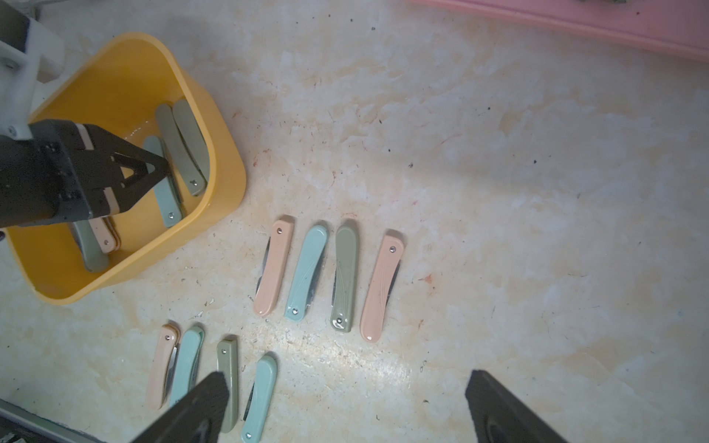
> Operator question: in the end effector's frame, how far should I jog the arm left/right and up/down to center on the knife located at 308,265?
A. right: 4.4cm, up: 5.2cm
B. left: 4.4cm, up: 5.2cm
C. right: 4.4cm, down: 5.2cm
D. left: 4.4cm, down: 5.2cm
D
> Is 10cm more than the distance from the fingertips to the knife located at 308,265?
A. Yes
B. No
B
